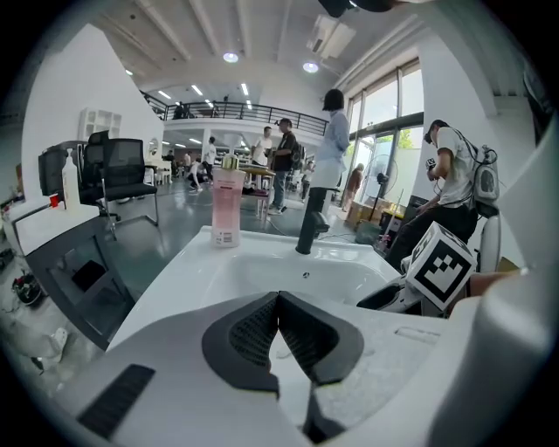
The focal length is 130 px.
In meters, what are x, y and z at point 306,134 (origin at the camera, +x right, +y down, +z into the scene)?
(1.021, -3.558, 4.572)

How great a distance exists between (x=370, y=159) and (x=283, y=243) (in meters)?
4.06

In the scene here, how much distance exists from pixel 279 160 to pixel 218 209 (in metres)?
2.00

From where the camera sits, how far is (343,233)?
2052mm

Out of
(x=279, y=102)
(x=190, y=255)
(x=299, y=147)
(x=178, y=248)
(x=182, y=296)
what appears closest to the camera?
(x=182, y=296)

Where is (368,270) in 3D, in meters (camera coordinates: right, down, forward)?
(0.244, 0.128, 0.318)

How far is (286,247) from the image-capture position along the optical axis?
1.220 ft

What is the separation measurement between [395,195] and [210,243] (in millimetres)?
3376

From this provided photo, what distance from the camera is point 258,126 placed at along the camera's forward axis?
14.222 feet

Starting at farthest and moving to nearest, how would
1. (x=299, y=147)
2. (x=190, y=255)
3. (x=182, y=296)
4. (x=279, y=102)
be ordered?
(x=279, y=102), (x=299, y=147), (x=190, y=255), (x=182, y=296)

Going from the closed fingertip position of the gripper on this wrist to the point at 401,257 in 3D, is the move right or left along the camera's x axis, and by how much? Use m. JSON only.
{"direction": "right", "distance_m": 1.382}

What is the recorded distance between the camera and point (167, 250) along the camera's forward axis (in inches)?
40.00

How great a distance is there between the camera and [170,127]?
384.4 cm

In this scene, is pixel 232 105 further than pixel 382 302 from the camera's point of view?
Yes

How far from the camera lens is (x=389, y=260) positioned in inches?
50.93

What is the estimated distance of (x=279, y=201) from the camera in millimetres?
2415

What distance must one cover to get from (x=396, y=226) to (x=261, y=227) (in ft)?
7.01

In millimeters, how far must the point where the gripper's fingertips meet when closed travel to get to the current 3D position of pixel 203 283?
190

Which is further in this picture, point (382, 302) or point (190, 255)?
point (190, 255)

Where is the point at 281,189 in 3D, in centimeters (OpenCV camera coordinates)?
(2.7, -61.4, 231.6)

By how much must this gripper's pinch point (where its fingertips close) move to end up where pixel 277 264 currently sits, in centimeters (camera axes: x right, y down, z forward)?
(-1.5, 4.9, 21.3)

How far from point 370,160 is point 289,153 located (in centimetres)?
265.3

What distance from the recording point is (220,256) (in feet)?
0.95

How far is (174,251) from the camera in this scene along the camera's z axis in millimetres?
1024

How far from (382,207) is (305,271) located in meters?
2.69

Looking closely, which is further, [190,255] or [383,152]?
[383,152]

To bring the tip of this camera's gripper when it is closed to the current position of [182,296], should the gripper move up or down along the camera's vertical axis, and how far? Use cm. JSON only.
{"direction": "down", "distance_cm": 6.8}
